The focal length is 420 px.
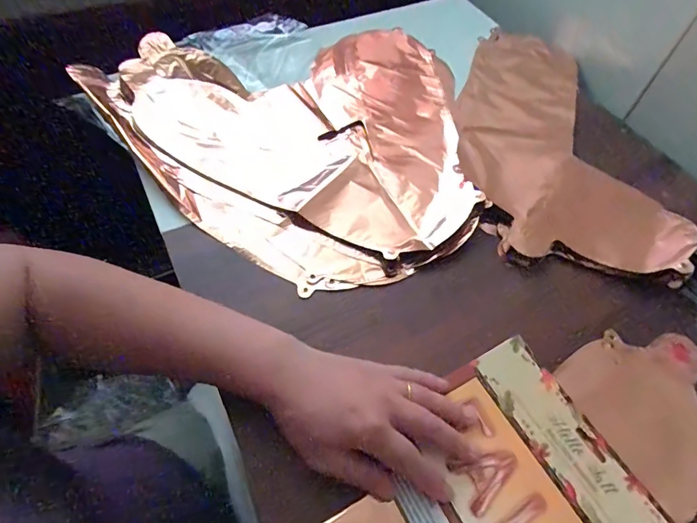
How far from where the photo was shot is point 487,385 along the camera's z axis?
346 millimetres

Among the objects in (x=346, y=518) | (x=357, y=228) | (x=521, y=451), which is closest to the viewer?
(x=346, y=518)

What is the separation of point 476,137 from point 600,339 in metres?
0.250

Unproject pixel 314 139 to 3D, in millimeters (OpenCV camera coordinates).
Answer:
(-40, -142, 489)

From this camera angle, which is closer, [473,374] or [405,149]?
[473,374]

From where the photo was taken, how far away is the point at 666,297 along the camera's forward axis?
0.391 meters

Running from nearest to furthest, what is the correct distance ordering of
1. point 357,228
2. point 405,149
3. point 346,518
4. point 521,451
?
point 346,518
point 521,451
point 357,228
point 405,149

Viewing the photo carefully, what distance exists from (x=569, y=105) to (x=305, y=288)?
1.387 feet

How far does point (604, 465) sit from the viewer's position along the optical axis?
0.313 m

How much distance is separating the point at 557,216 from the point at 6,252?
1.535 ft

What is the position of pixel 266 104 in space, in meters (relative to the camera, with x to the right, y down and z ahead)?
(-0.097, -0.186, 0.500)

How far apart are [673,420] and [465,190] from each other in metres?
0.263

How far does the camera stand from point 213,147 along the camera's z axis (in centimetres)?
46.6

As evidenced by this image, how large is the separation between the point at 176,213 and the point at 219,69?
0.202m

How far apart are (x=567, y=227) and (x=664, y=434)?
0.641 ft

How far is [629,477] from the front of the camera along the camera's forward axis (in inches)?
12.16

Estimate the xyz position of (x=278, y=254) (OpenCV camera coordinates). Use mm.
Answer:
(-68, -7, 408)

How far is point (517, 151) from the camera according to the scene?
1.564 feet

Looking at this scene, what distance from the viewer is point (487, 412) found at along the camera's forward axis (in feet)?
1.098

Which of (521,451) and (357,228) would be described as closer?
(521,451)

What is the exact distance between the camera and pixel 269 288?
0.388 m

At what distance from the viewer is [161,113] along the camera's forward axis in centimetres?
48.4

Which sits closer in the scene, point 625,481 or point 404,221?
point 625,481
